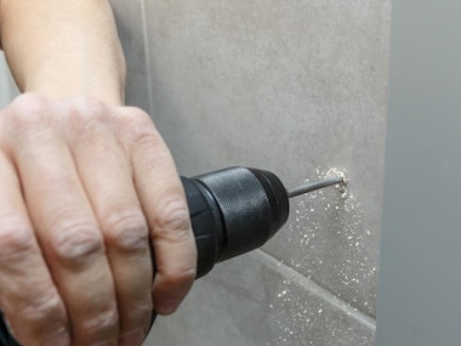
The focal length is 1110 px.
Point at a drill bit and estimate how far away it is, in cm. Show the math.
Pixel: (319, 185)
Edge pixels: (288, 193), (345, 177)
Size in pixels = sqrt((345 - 288)^2 + (193 - 177)^2) = 59 px
Actual size: about 3.1 cm
Depth = focal length * actual size / size in pixels = 1110 * 3.1 / 59 = 58.3 cm
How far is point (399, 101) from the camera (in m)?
0.522
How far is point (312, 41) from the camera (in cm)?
57.9
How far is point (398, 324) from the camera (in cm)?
56.4
